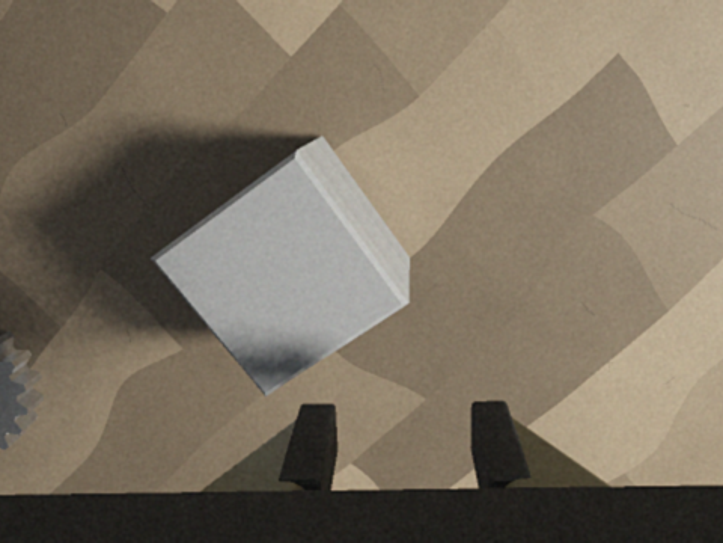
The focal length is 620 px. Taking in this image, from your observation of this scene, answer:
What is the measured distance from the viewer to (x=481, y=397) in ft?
0.68

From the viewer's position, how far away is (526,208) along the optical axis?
0.19 m

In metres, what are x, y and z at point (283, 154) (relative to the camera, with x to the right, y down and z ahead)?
(-0.023, -0.035, 0.188)

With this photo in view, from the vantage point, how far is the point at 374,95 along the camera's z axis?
18.1cm

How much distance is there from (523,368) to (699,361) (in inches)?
2.24

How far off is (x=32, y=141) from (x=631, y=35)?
0.584 ft

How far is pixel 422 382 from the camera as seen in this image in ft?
0.68

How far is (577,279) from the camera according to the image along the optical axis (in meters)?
0.19

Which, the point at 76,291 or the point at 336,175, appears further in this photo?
the point at 76,291

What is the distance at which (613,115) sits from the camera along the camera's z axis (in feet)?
0.58

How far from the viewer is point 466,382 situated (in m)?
0.20

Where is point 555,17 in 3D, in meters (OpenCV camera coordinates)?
(0.054, -0.071, 0.171)

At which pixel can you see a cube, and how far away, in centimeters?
(289, 267), 15.1 centimeters

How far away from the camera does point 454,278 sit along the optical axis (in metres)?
0.20

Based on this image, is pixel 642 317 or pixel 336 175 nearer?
pixel 336 175

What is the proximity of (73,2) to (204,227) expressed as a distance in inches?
3.34

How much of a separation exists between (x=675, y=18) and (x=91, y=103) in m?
0.17
